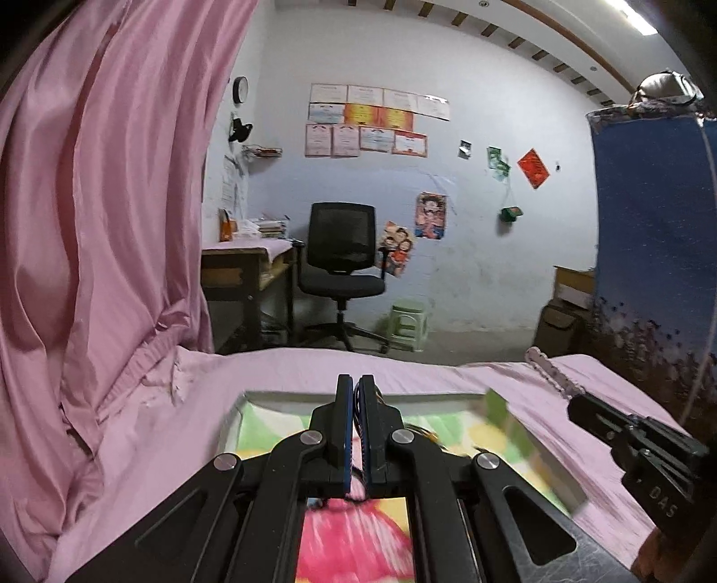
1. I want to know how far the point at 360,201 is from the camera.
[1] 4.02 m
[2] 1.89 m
2
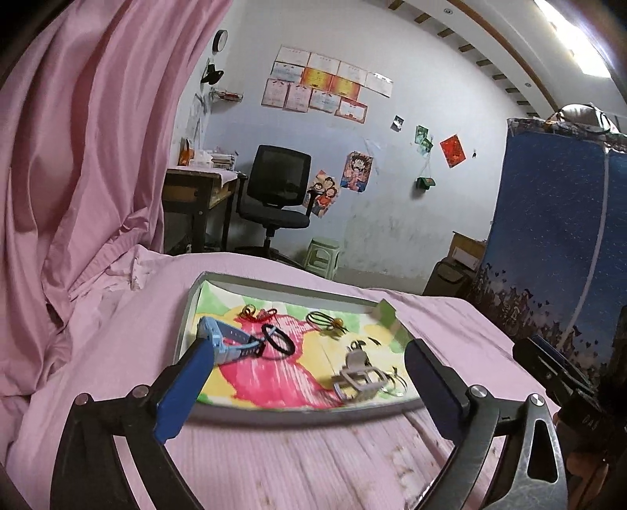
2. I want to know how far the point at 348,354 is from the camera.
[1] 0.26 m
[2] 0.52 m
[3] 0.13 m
1
